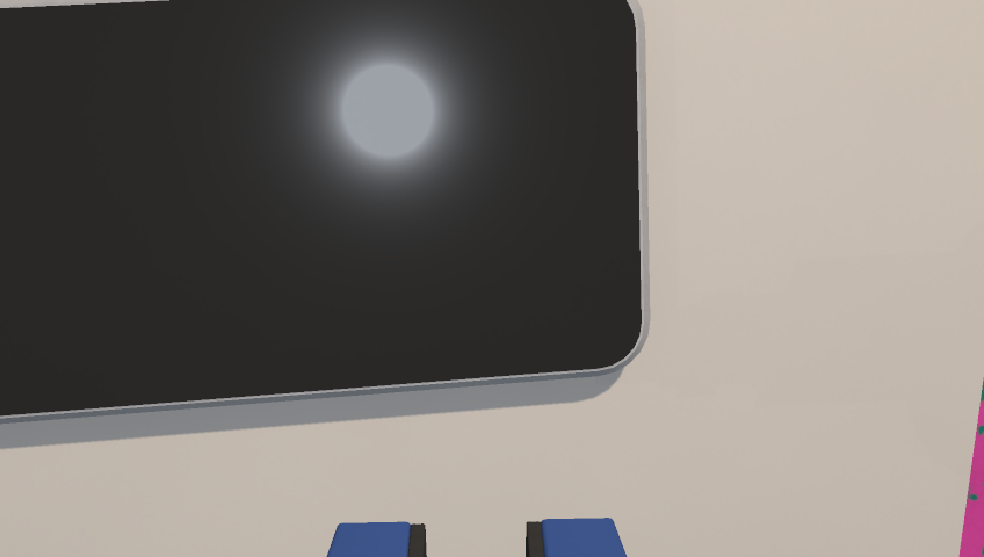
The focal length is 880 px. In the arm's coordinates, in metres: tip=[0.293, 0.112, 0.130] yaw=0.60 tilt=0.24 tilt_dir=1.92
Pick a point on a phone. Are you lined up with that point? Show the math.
Phone: pixel (316, 199)
Where the gripper would land: (460, 427)
Error right in the picture: about -0.024 m
Error up in the picture: about 0.045 m
Picture right, in the arm's axes = (cos(yaw), sin(yaw)) = (cos(0.60), sin(0.60)) = (0.825, 0.565)
Picture up, in the arm's axes = (-sin(yaw), cos(yaw)) = (-0.565, 0.825)
Move = error right * picture right + error up * picture up = -0.024 * (0.825, 0.565) + 0.045 * (-0.565, 0.825) = (-0.045, 0.024) m
Target = tip + move = (0.293, 0.112) + (-0.045, 0.024) = (0.248, 0.136) m
Length of the move = sqrt((-0.045)^2 + 0.024^2) = 0.051 m
Lined up (within 0.02 m)? 0.051 >= 0.02, so no
